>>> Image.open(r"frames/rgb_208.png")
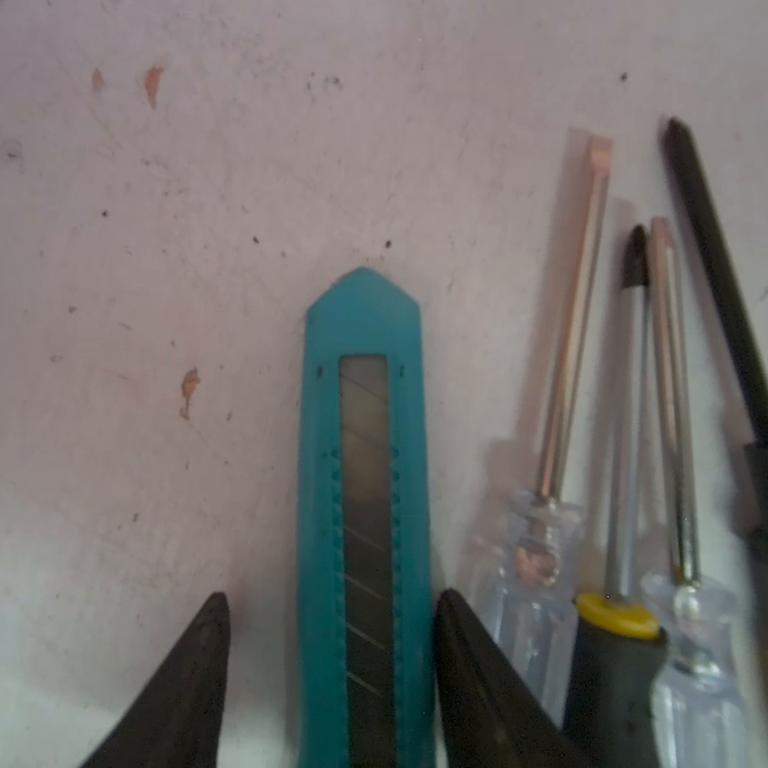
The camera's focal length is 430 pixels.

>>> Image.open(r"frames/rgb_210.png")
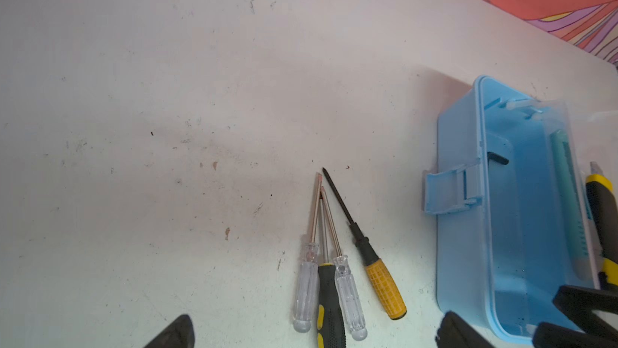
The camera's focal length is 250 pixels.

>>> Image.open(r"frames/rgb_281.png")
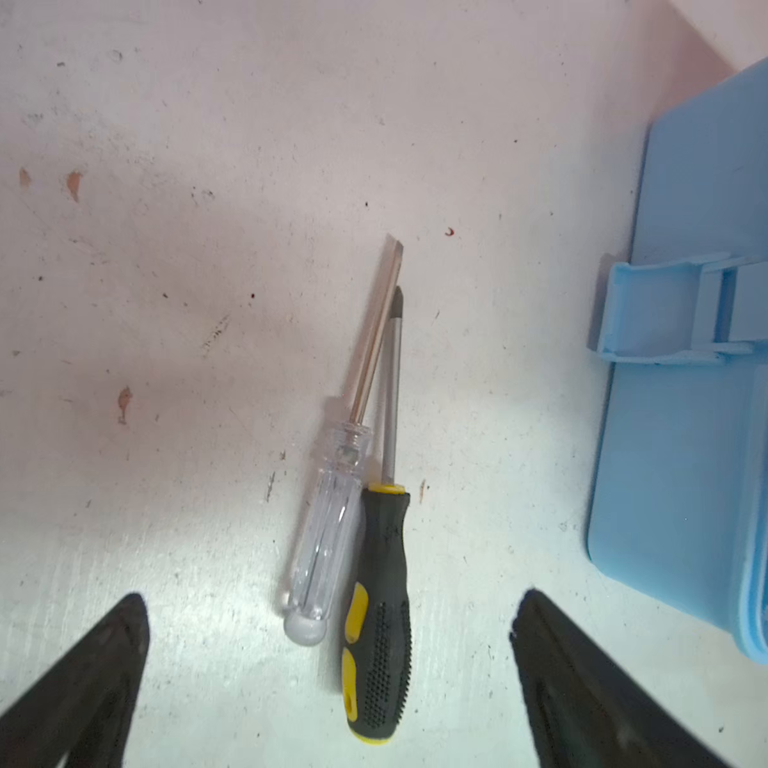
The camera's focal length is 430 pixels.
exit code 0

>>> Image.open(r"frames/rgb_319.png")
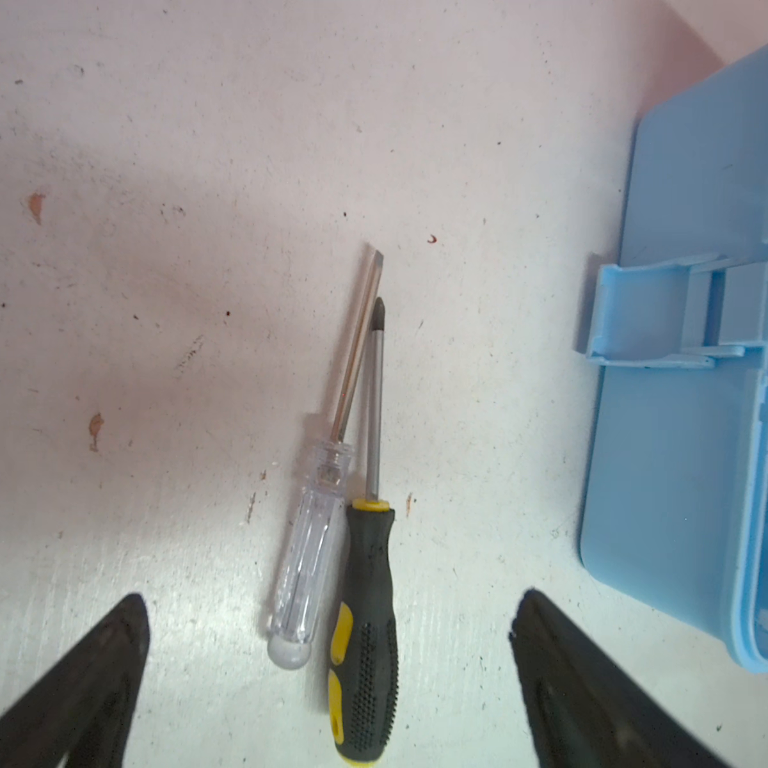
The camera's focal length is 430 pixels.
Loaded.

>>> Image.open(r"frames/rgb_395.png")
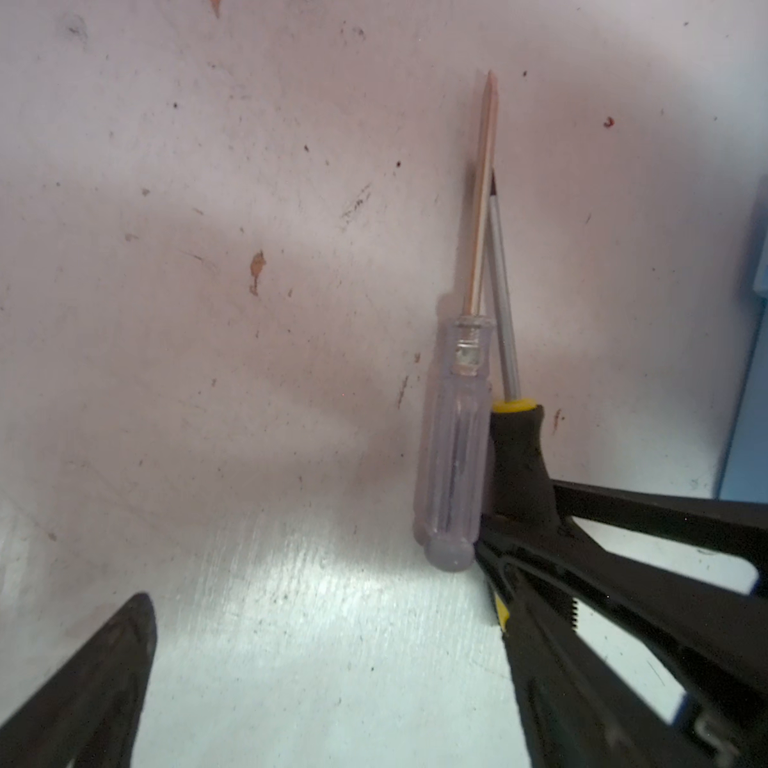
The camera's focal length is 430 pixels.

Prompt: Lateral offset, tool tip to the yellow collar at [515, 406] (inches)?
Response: right 2.6 inches

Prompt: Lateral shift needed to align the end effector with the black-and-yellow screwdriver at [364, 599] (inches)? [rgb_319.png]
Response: right 0.6 inches

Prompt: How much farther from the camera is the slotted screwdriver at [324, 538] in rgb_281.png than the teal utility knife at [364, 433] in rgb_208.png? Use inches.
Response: 2.7 inches

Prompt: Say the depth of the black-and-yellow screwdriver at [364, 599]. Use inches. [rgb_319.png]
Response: 6.1 inches

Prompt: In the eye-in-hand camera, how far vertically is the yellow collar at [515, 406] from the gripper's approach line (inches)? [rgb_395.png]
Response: up 0.5 inches

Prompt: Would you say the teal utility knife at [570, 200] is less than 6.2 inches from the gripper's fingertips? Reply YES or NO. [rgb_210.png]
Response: NO

